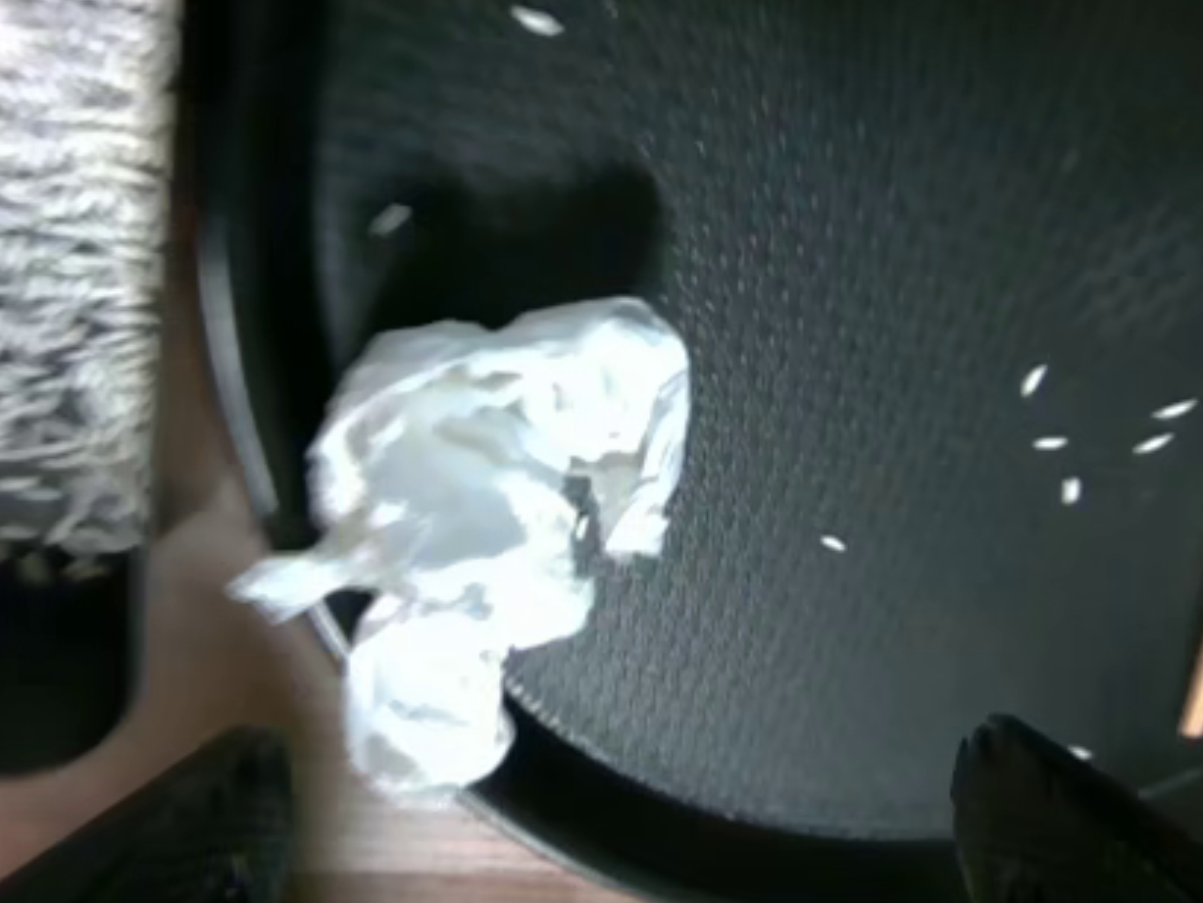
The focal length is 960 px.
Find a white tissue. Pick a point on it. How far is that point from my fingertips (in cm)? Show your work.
Where the fingertips would meet: at (615, 771), depth ≈ 9.5 cm
White tissue: at (480, 413), depth ≈ 15.0 cm
Forward = object depth - fingertip depth = 15.0 - 9.5 = 5.5 cm
Right of the fingertips ≈ -2.2 cm
Down from the fingertips ≈ -3.7 cm
Distance = sqrt(forward^2 + right^2 + down^2) = sqrt(5.5^2 + (-2.2)^2 + (-3.7)^2) = 7.0 cm
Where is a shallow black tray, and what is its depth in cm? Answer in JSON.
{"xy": [936, 136], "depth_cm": 17.4}
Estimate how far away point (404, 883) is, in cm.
24.4
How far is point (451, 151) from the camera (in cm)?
15.8
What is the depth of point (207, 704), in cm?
20.5
